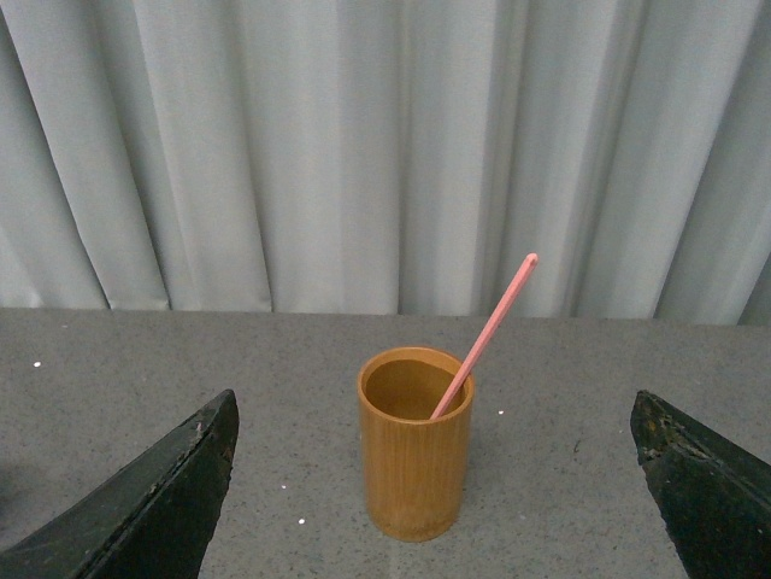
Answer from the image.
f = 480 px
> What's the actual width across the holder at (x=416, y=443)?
0.074 m.
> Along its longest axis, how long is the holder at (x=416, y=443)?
0.148 m.
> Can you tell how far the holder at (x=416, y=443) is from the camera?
0.315 m.
